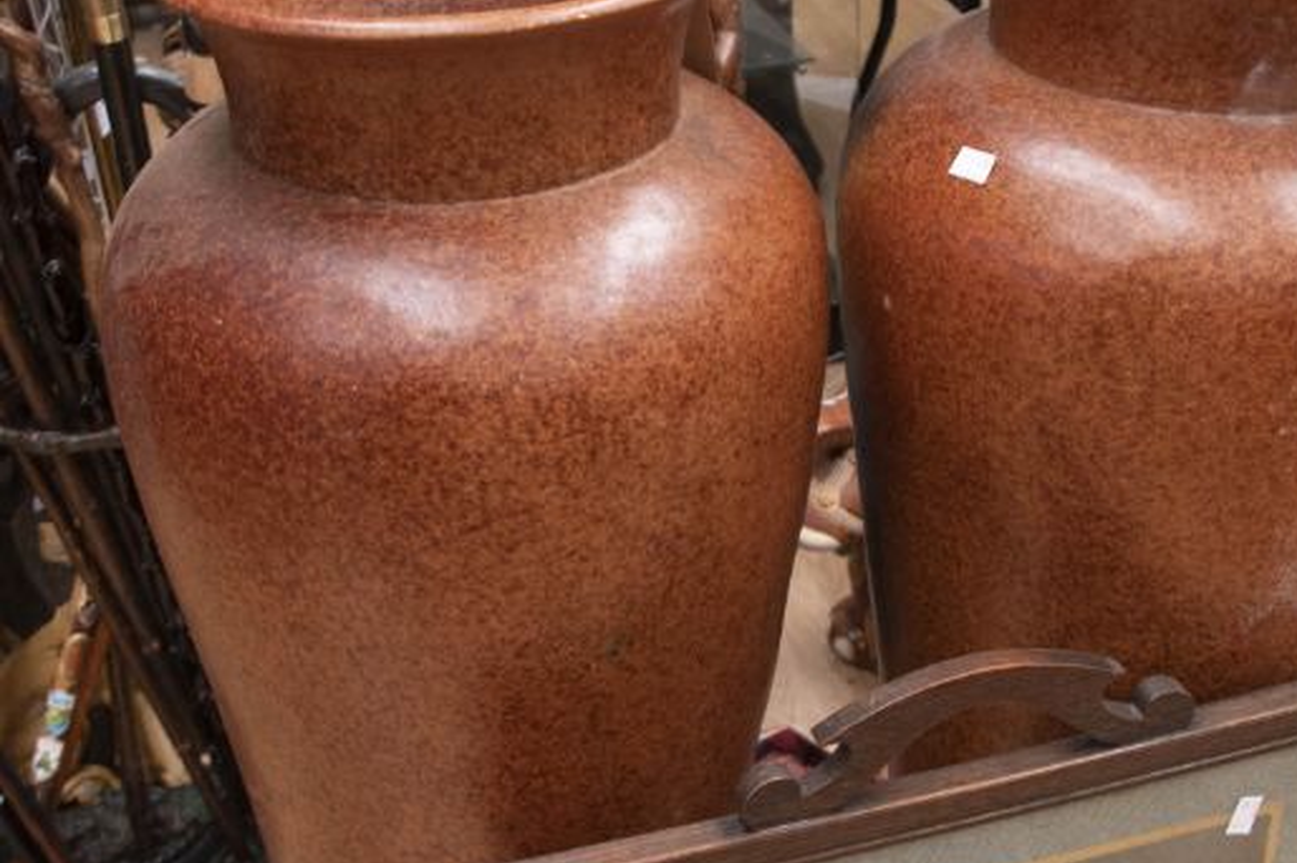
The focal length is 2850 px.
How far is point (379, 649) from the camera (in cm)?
160.9
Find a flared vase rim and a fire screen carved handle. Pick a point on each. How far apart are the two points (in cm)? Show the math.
Flared vase rim: pixel (430, 26), depth: about 147.3 cm
Fire screen carved handle: pixel (947, 700), depth: about 159.8 cm
Offset across the image: about 44.6 cm
Depth offset = 159.8 - 147.3 = 12.5 cm
Distance = sqrt(offset across the image^2 + depth offset^2) = sqrt(44.6^2 + 12.5^2) = 46.3 cm
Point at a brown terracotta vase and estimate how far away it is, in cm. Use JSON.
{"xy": [468, 417], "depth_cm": 152.8}
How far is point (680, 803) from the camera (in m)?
1.77
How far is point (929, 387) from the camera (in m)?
1.79
